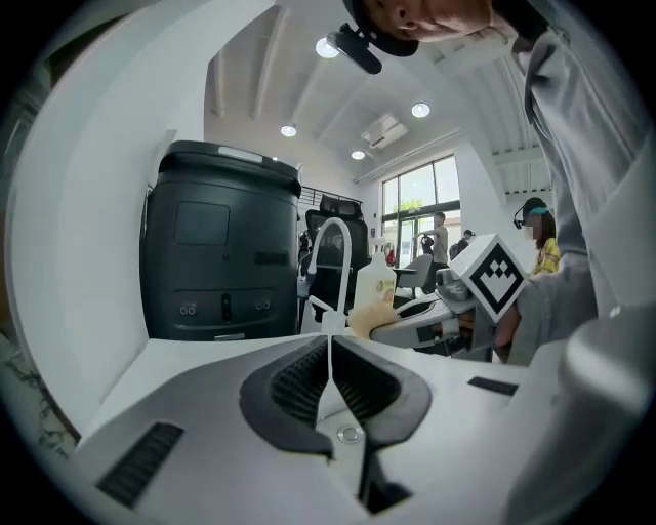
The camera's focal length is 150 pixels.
Question: How far back from the lens is the surface at 239,202? (Unit: m) Number only.
Answer: 0.42

Question: What distance separates the black bin at 221,256 from the camera? (Unit: m) Number only.
Answer: 0.40

Question: What's the camera's distance to the surface at 427,220? (Unit: m) Number only.
Answer: 4.76

Question: In this photo, does the surface at 426,152 lie less than 2 meters from the point the shot was taken from? Return a boolean.
Answer: false

Question: How far is the black bin at 221,256 to the surface at 427,220? (Unit: m) Number only.
Answer: 5.97

